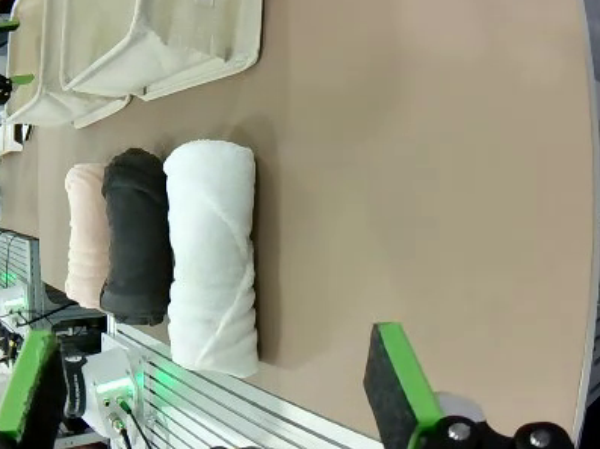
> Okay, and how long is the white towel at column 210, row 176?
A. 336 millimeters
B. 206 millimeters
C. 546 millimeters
B
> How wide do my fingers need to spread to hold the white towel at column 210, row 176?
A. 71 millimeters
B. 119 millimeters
A
